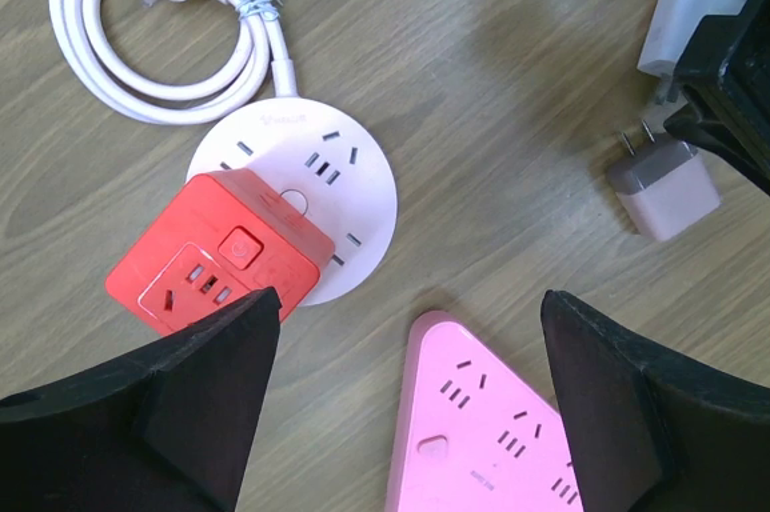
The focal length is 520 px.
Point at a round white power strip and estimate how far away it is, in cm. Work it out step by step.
Location: (312, 154)
Edges: (237, 111), (377, 265)
Size in pixels = sqrt((377 - 237)^2 + (265 - 111)^2) = 208 px
Actual size ≈ 9.6 cm
Depth = focal length * actual size / size in pixels = 520 * 9.6 / 208 = 24.0 cm
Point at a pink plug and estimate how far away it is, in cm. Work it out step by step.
Location: (665, 188)
Edges: (641, 148), (690, 226)
Size in pixels = sqrt((690 - 641)^2 + (226 - 148)^2) = 92 px
Actual size ≈ 4.8 cm
Depth = focal length * actual size / size in pixels = 520 * 4.8 / 92 = 27.1 cm
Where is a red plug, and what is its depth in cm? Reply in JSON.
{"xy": [227, 240], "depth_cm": 18.8}
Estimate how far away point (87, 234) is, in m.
0.27
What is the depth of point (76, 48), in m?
0.25
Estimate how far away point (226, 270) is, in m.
0.19
